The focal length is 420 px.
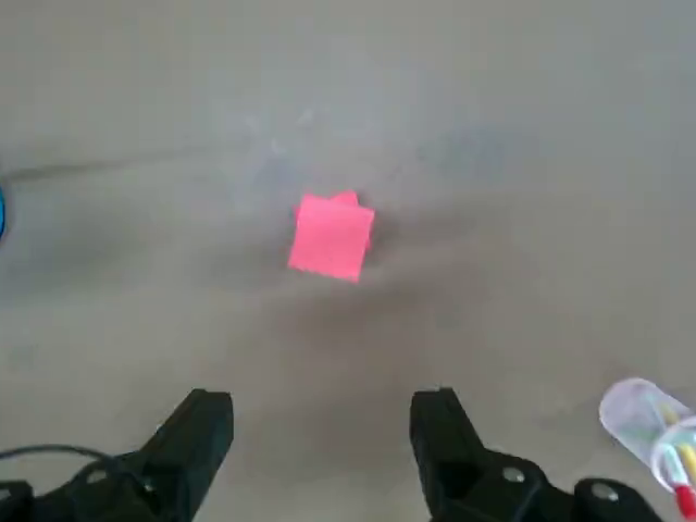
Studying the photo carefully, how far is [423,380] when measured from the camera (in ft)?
1.637

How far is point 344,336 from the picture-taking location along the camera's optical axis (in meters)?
0.484

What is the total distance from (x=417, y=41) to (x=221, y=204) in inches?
10.42

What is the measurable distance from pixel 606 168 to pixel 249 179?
39.1cm

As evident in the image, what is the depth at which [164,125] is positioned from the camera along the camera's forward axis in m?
0.432

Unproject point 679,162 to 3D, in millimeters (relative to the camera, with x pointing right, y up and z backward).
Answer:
(365, 115, -465)

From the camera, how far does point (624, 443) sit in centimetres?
50.3

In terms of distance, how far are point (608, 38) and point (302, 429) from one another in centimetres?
54.7

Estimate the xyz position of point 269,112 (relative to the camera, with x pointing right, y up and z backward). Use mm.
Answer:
(-85, 158, -434)

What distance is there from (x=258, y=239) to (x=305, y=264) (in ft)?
0.423

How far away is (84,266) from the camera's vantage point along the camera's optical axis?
1.493ft

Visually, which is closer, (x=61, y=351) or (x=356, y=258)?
(x=356, y=258)

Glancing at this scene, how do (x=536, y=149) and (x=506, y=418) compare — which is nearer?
(x=536, y=149)

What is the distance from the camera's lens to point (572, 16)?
16.94 inches

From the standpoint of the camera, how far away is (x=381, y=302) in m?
0.479

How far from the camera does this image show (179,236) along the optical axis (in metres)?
0.454

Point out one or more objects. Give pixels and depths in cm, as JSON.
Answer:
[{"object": "block", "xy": [332, 236], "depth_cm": 34.5}]

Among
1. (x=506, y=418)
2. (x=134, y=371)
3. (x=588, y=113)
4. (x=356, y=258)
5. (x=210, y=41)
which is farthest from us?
(x=506, y=418)
